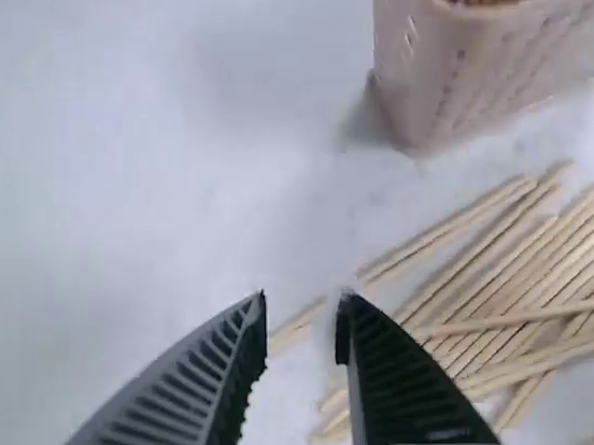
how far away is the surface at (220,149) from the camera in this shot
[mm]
323
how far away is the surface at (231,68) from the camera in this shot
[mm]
335
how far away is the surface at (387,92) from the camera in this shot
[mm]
296
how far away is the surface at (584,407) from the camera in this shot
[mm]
273
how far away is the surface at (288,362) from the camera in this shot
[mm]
299
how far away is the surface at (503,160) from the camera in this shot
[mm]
306
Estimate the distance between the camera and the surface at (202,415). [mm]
90
